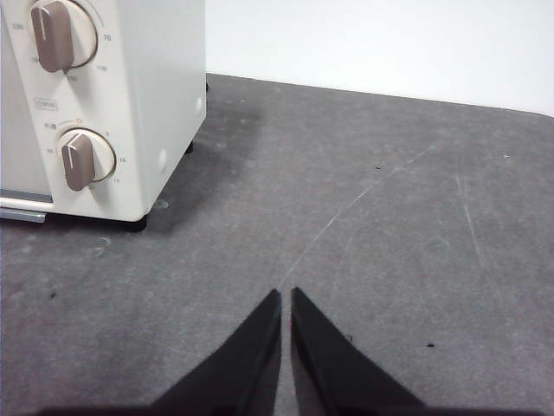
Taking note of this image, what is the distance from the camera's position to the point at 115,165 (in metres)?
0.256

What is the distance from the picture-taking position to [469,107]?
0.687 metres

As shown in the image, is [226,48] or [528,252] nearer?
[528,252]

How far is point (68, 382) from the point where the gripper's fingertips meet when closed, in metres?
0.155

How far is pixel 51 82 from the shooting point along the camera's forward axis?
0.226m

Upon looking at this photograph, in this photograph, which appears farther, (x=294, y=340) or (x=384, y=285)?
(x=384, y=285)

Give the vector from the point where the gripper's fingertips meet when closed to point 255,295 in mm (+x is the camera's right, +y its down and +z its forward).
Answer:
(-21, 32, 149)

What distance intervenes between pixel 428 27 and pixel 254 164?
404mm

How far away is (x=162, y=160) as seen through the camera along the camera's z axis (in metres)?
0.302

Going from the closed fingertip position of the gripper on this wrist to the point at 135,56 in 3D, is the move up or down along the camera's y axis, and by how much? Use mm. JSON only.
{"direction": "up", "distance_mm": 117}

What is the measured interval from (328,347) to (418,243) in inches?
11.06

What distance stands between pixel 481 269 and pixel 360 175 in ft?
0.530

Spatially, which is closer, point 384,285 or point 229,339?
point 229,339

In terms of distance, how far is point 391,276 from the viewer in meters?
0.303

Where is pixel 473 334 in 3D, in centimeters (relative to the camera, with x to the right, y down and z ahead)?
(12.7, 8.6, 26.4)

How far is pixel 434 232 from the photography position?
0.358m

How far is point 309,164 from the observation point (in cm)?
44.4

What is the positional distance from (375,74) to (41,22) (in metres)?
0.570

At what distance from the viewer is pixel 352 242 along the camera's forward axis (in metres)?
0.333

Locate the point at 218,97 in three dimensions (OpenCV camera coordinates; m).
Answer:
(-0.099, -0.166, 0.591)

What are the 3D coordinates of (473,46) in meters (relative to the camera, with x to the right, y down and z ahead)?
(0.307, -0.260, 0.636)

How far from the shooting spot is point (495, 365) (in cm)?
24.6

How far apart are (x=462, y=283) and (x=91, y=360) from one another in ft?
0.862

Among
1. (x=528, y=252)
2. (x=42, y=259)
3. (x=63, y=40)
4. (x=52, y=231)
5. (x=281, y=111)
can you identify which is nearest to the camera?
(x=63, y=40)

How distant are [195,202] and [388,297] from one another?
0.613 ft

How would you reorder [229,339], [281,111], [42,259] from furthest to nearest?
[281,111]
[42,259]
[229,339]

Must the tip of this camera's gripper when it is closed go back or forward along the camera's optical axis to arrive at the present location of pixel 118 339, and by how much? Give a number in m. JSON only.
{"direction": "forward", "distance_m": 0.109}
